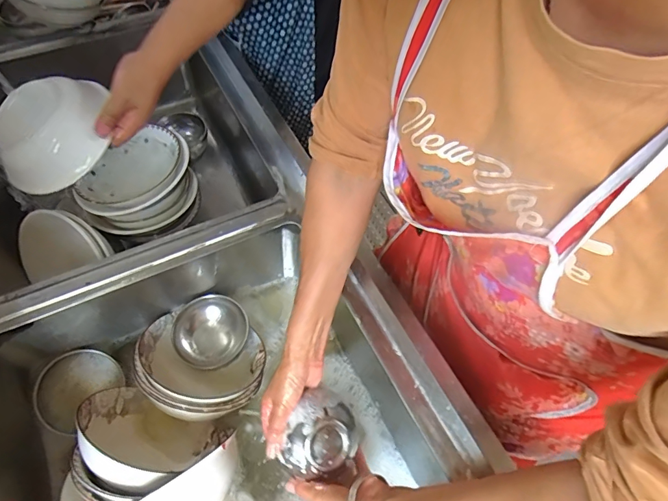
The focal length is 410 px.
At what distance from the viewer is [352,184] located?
42.1cm

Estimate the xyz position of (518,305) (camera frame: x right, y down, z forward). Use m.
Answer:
(0.170, 0.052, 0.405)

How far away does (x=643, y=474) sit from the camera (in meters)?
0.239

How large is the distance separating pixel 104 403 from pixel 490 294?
481 mm

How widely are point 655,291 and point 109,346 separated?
0.615 m

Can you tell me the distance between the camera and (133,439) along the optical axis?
0.526m

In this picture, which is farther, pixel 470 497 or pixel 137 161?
pixel 137 161

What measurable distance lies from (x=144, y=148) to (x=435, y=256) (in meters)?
0.507

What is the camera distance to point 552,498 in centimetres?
30.3

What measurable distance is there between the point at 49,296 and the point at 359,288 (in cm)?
37.1

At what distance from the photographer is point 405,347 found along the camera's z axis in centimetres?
47.2

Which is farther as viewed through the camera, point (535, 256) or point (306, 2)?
point (306, 2)

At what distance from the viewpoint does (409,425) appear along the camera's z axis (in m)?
0.557

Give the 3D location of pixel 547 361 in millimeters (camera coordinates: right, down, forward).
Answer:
(214, 113, 444)

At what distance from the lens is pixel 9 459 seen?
0.438 metres

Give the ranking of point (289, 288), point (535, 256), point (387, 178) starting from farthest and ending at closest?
point (289, 288)
point (387, 178)
point (535, 256)

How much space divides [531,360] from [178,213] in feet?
1.757

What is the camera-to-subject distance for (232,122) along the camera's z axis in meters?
0.897

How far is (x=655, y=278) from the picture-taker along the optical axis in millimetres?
201

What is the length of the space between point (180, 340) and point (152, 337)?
4.1 cm

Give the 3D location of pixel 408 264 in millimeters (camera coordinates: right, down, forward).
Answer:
(116, 22, 675)

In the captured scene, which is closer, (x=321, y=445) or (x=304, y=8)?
(x=321, y=445)

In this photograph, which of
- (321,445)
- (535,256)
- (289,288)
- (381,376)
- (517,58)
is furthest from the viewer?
(289,288)
